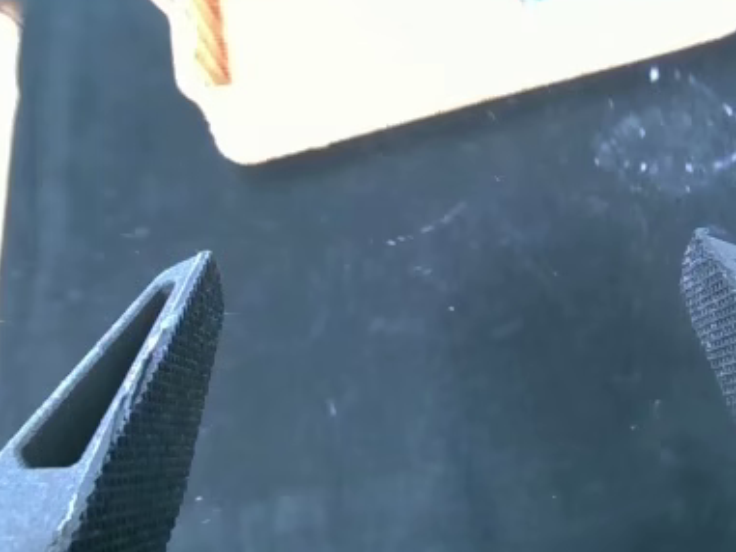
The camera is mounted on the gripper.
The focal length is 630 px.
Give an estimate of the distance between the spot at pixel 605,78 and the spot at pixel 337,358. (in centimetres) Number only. 27.5
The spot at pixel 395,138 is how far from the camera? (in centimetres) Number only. 44.9
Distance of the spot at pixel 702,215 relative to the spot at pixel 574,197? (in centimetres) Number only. 7.8
